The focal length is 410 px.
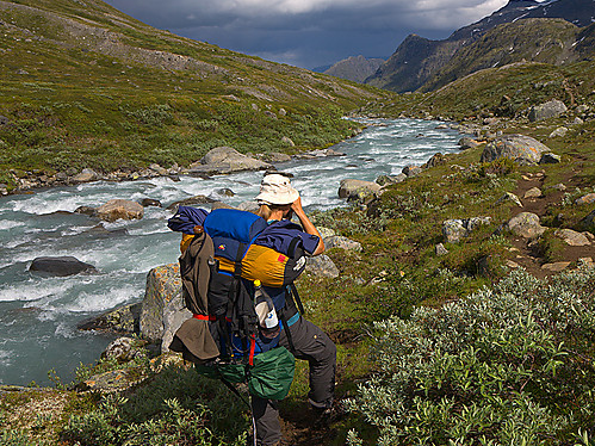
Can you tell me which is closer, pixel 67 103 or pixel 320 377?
pixel 320 377

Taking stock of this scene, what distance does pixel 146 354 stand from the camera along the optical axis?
12.0 meters

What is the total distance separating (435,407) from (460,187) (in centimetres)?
1943

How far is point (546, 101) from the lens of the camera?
2419 inches

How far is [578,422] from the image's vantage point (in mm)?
3685

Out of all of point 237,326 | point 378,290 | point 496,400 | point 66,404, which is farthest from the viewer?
point 378,290

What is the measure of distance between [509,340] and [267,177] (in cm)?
380

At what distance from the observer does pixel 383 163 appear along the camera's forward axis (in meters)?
42.0

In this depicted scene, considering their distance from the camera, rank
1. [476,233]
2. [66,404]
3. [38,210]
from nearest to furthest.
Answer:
[66,404] < [476,233] < [38,210]

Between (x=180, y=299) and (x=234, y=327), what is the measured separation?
274 inches

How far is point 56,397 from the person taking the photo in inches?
349

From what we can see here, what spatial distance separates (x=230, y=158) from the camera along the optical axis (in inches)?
1791

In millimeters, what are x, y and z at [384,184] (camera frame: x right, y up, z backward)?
(6653, 2900, -29985)

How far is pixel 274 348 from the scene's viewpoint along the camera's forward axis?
593 cm

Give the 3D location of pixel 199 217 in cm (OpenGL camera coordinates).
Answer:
(-122, 8, -585)

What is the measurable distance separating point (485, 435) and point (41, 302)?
17.4m

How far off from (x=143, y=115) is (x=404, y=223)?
47702 mm

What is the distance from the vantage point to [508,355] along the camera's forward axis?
461cm

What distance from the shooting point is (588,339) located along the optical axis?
456cm

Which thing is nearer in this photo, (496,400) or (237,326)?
(496,400)

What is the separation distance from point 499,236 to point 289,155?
40.0 meters

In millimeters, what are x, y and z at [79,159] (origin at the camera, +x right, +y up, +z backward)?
(-19534, 6014, -42746)
